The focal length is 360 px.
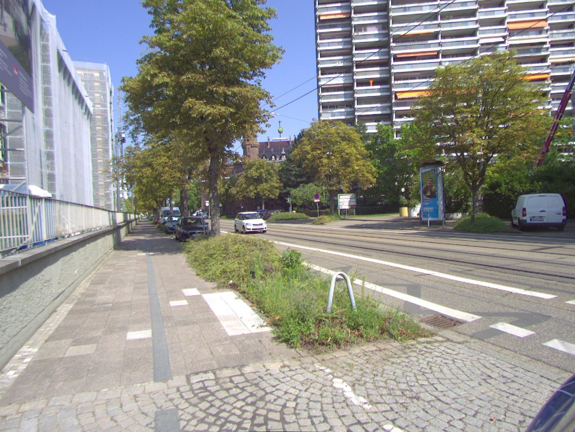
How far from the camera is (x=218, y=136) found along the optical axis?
42.2 ft

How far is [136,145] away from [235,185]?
5254 cm

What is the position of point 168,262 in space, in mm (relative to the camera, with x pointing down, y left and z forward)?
(1296, 3454, 10262)

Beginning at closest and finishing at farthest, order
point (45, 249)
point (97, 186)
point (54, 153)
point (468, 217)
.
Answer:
1. point (45, 249)
2. point (468, 217)
3. point (54, 153)
4. point (97, 186)

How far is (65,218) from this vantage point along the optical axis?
6976mm

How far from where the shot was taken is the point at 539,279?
6722 mm

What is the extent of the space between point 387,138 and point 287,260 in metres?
42.9

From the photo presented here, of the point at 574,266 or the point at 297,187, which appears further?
the point at 297,187

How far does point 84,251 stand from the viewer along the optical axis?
8.19 metres

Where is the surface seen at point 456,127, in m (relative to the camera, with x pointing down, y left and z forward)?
(-5.06, -10.05, 21.26)

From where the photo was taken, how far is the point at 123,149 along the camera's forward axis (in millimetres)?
23597

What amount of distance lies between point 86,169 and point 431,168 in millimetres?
57091

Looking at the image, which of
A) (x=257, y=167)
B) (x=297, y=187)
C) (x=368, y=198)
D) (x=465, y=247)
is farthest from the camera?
(x=257, y=167)

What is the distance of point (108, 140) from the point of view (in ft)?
218

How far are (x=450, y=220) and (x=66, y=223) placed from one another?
2423cm

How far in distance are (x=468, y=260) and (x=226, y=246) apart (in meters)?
6.09

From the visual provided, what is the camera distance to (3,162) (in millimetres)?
28479

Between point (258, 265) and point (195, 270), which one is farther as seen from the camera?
point (195, 270)

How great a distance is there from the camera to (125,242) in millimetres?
17883

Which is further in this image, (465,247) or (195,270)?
(465,247)

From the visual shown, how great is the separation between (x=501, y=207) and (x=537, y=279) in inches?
830

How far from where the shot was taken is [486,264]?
8.39m

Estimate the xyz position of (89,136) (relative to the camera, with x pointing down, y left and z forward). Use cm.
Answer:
(-1403, 3636, 6471)
